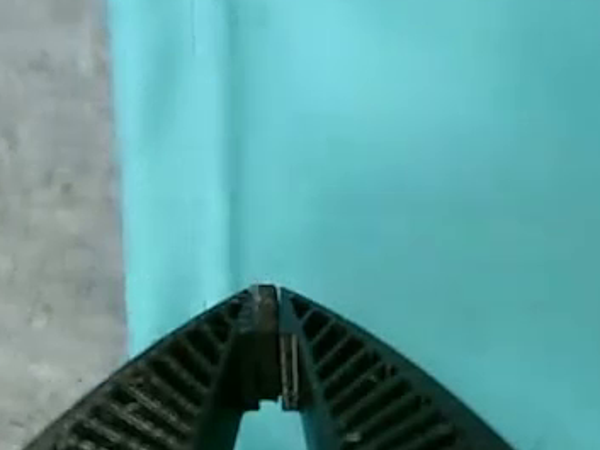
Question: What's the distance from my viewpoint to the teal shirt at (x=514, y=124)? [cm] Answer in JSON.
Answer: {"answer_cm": 14.4}

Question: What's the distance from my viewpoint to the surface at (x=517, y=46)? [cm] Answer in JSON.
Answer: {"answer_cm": 14.3}

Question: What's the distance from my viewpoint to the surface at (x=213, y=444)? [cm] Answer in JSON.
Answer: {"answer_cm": 10.3}

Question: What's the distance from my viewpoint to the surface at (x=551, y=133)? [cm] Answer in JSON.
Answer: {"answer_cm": 14.4}

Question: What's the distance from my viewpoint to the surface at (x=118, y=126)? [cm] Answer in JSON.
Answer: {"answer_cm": 14.9}

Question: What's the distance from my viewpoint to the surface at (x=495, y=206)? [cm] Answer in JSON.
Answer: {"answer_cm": 14.5}

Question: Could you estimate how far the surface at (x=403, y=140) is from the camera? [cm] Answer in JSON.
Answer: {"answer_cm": 14.5}

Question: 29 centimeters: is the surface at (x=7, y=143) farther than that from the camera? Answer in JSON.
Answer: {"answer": false}

